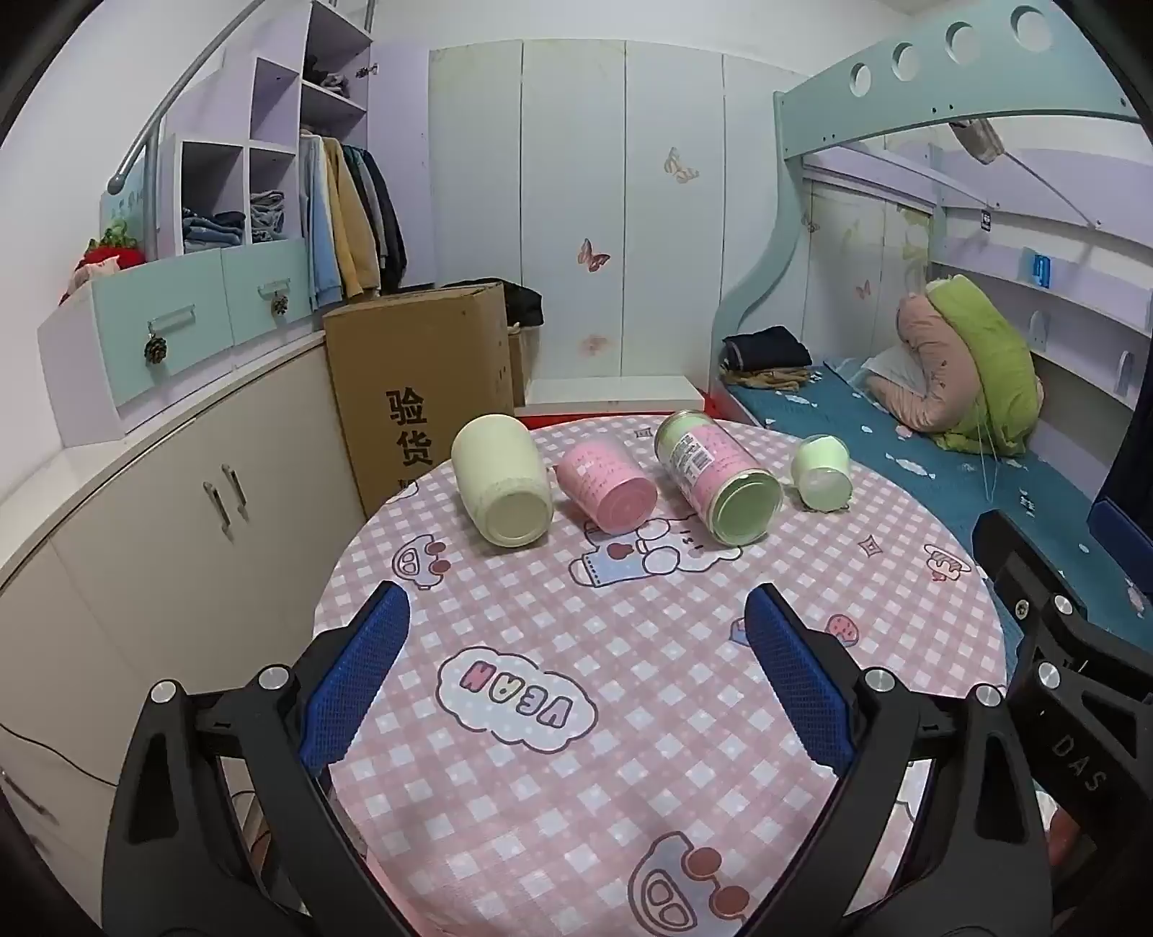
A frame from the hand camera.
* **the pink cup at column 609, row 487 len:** 85 mm
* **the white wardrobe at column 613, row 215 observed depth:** 1466 mm
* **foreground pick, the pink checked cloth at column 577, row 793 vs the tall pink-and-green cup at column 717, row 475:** the pink checked cloth
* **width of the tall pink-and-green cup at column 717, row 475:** 62 mm
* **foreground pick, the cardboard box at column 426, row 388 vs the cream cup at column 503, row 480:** the cream cup
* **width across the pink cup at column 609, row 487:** 57 mm
